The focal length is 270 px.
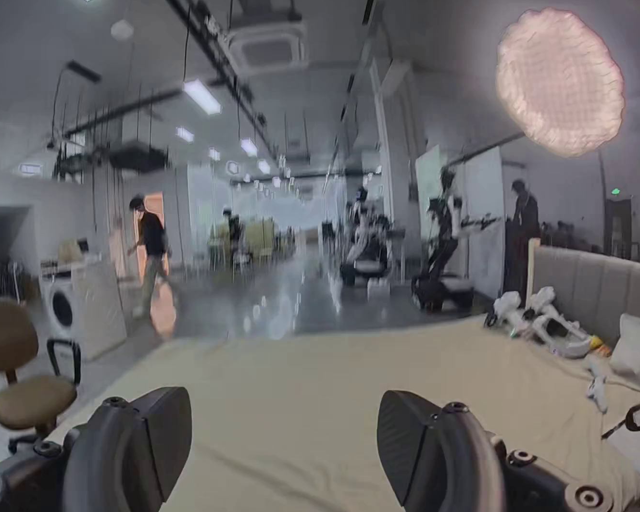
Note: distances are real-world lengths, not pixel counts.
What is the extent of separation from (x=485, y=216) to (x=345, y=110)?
619.9 cm

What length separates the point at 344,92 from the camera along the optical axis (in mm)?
6881

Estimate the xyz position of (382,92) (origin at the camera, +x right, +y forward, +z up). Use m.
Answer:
(1.295, 4.721, 3.214)

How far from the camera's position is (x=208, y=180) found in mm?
7074

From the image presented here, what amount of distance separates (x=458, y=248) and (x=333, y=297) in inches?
82.91

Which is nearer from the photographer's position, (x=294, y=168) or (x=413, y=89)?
(x=413, y=89)

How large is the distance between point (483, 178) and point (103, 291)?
4334 millimetres

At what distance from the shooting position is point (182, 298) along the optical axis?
411.2 cm

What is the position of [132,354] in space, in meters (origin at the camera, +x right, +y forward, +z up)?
(-1.644, 1.917, -0.862)

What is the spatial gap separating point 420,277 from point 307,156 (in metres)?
6.354

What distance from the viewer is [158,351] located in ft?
3.392

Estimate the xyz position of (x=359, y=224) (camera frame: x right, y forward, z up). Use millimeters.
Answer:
(643, 4346, 511)

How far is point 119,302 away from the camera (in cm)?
215.3

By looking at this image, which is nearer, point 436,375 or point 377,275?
point 436,375

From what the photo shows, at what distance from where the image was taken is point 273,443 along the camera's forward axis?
530 millimetres

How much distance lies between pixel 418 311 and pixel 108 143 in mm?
7995

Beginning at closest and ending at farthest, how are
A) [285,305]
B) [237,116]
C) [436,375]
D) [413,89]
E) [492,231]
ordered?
[436,375] < [492,231] < [285,305] < [413,89] < [237,116]

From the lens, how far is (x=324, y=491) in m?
0.390

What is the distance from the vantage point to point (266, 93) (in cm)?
672.1

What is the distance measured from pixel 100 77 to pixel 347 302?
727.4cm

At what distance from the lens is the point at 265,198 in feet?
24.956

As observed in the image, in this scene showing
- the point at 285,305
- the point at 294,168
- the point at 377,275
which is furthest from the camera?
the point at 294,168

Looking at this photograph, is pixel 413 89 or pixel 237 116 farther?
pixel 237 116
